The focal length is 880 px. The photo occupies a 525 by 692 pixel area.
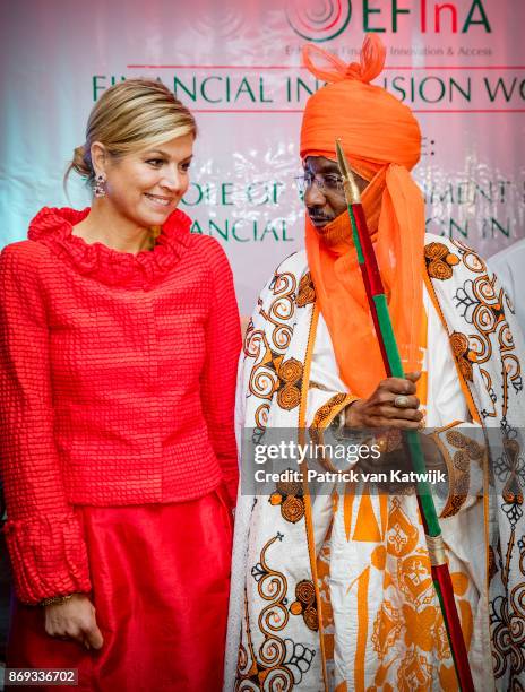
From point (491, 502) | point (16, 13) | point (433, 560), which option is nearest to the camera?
point (433, 560)

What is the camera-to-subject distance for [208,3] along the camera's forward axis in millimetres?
3898

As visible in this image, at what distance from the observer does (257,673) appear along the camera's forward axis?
7.64 ft

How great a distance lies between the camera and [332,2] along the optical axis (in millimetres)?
3902

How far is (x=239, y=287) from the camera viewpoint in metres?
4.08

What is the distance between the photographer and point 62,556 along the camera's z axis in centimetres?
213

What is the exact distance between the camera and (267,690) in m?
2.33

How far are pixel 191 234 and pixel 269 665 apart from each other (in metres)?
1.19

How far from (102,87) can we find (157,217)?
1.85 metres

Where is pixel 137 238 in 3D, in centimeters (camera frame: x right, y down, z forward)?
(-34, -29, 237)

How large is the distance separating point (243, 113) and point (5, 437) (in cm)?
229

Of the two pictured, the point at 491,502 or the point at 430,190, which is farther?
the point at 430,190

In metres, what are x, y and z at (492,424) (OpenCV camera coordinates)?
(0.61, 0.21, 2.33)

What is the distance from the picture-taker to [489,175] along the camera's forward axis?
162 inches

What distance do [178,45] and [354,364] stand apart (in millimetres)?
2161

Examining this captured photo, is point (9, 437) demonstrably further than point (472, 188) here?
No

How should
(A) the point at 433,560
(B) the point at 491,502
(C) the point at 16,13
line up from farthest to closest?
(C) the point at 16,13
(B) the point at 491,502
(A) the point at 433,560

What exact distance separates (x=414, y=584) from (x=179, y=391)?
0.81 metres

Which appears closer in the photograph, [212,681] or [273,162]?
[212,681]

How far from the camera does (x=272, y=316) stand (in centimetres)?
248

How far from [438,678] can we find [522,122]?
267 centimetres

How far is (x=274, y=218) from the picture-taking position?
4.09 metres

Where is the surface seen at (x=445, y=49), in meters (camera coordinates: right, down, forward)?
(0.82, -1.34, 3.95)
